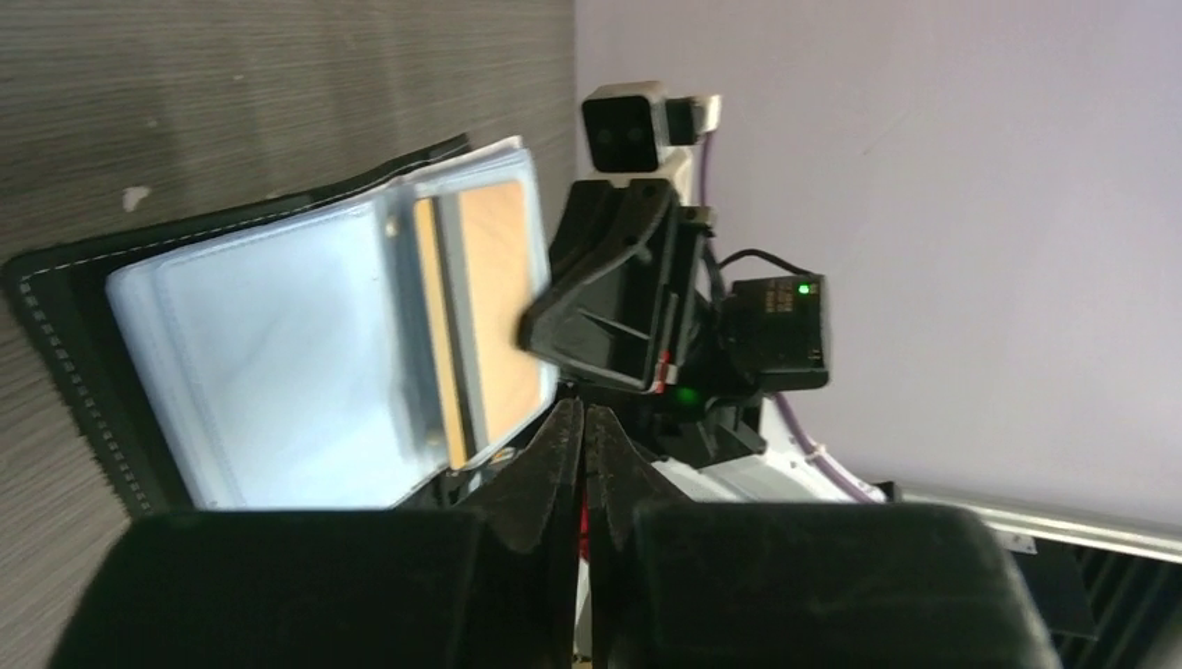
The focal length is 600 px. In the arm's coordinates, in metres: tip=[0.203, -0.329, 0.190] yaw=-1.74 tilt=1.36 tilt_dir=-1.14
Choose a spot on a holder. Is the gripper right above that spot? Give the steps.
Holder: at (265, 349)
Going straight down, the gripper lands at: (356, 387)
Gap right in the picture ≈ -0.024 m
Gap up in the picture ≈ 0.018 m
Picture right, in the arm's axes = (cos(yaw), sin(yaw)) = (cos(-1.74), sin(-1.74)) = (-0.168, -0.986)
Picture up, in the arm's axes = (-sin(yaw), cos(yaw)) = (0.986, -0.168)
Move = gap right · picture right + gap up · picture up = -0.024 · (-0.168, -0.986) + 0.018 · (0.986, -0.168) = (0.022, 0.021) m
Goal = tip + move = (0.203, -0.329) + (0.022, 0.021) = (0.225, -0.308) m
Length of the move = √(0.022² + 0.021²) = 0.030 m
Lined up (within 0.02 m)? 0.030 ≥ 0.02, so no
